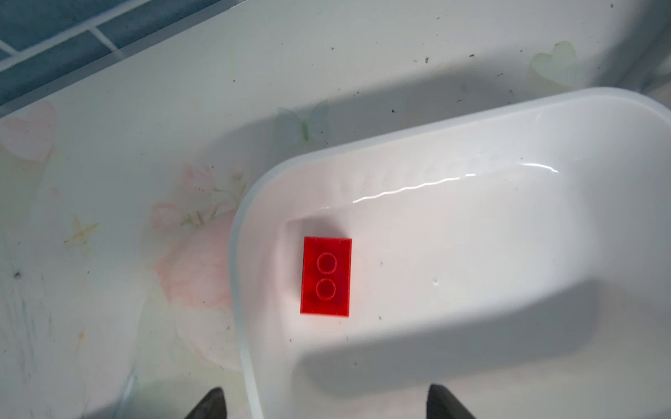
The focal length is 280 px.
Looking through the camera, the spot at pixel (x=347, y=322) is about 19.6 cm away.
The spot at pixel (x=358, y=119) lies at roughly 22.6 cm from the camera.
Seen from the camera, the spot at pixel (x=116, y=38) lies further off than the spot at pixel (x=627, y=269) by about 6.7 cm.
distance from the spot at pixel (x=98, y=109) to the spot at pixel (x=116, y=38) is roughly 6.7 cm
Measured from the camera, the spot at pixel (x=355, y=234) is 20.6 cm away.
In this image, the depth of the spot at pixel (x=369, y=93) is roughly 22.9 cm.
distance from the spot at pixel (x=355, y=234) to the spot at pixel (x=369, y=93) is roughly 10.5 cm
